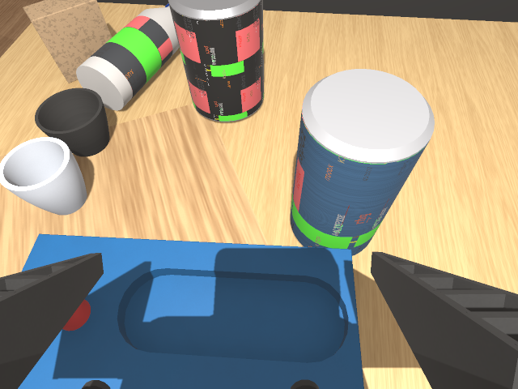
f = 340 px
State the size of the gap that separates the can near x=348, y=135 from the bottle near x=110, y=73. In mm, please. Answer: 192
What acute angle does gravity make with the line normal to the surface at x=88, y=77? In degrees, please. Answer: 90
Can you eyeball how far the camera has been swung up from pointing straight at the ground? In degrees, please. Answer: 33
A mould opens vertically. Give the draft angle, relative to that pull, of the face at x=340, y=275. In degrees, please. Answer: 90
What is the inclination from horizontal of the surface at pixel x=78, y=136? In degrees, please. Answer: 80
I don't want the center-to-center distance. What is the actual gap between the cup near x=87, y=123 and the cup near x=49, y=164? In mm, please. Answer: 13
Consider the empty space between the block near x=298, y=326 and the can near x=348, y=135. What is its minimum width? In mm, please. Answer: 5
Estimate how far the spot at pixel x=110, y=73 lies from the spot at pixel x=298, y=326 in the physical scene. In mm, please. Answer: 271
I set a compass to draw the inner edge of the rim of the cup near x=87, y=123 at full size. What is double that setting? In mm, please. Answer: 51
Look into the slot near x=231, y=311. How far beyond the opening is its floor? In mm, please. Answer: 12
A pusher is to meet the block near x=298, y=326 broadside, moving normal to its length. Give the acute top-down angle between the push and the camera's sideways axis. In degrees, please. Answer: 84
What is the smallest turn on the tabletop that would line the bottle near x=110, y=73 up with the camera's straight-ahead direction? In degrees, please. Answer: 26
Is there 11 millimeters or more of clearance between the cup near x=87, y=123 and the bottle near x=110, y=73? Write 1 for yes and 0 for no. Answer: 1
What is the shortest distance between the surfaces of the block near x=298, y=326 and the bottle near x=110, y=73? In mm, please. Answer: 150
